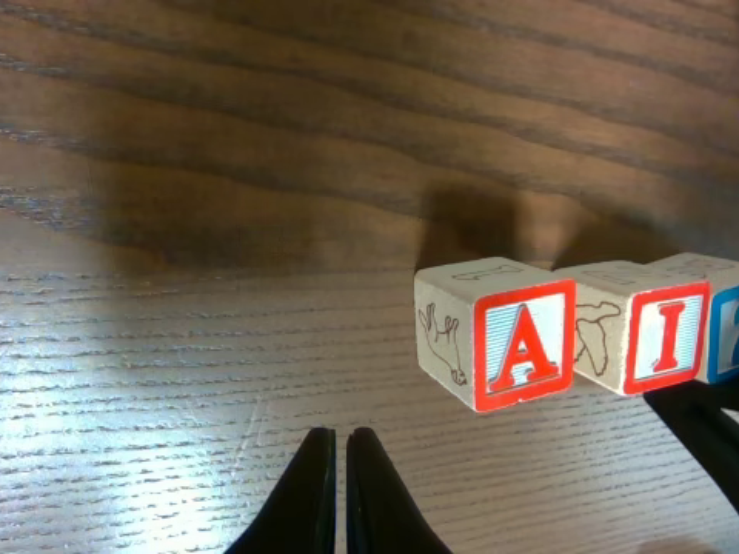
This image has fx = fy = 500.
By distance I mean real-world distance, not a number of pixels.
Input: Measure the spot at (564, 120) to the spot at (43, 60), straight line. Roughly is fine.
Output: Roughly 134 mm
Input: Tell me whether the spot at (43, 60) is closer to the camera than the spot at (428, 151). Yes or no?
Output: Yes
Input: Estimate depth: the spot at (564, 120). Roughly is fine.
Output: Roughly 150 mm
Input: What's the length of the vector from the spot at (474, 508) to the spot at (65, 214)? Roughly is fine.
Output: Roughly 153 mm
